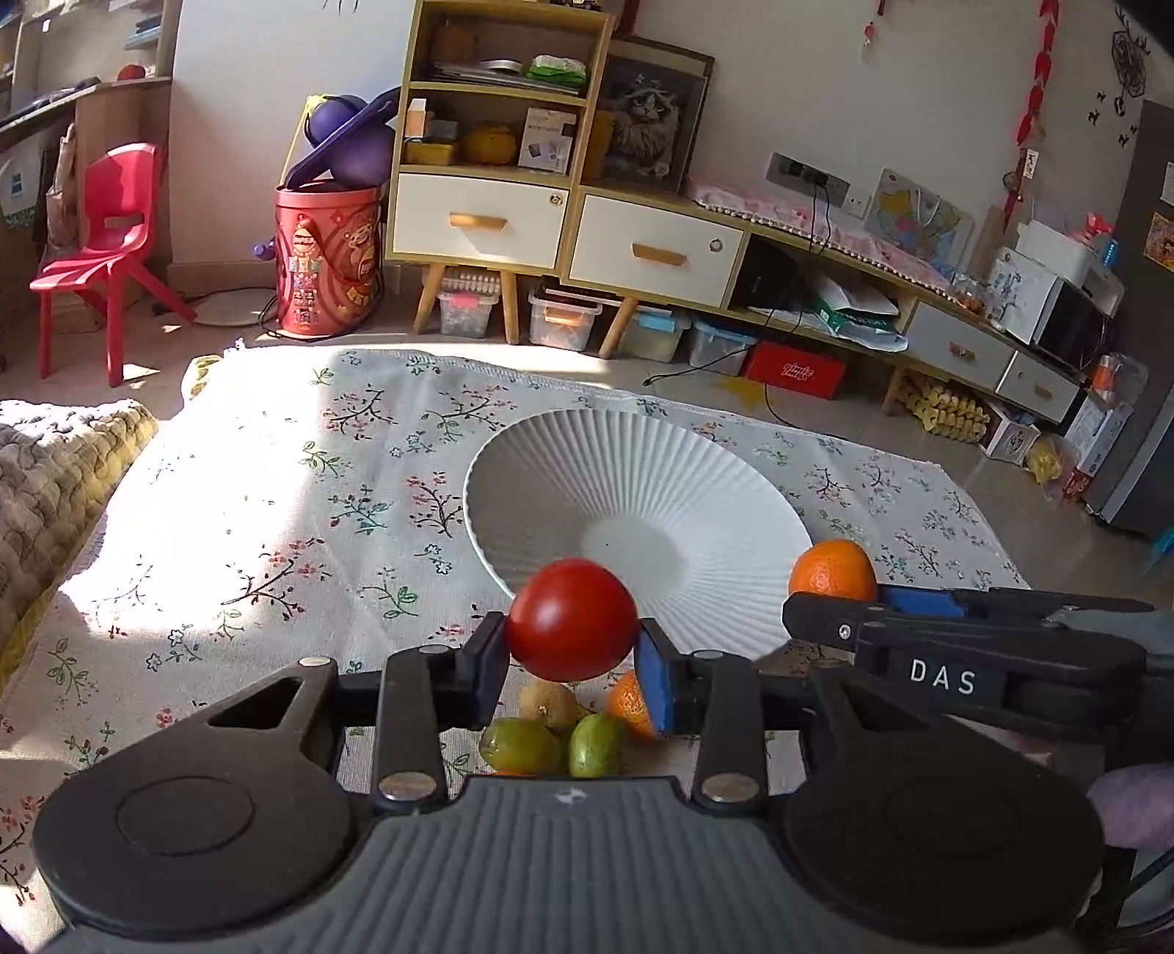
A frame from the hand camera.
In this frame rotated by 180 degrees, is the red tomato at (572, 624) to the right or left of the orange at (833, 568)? right
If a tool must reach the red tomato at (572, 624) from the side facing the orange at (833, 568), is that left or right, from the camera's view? right
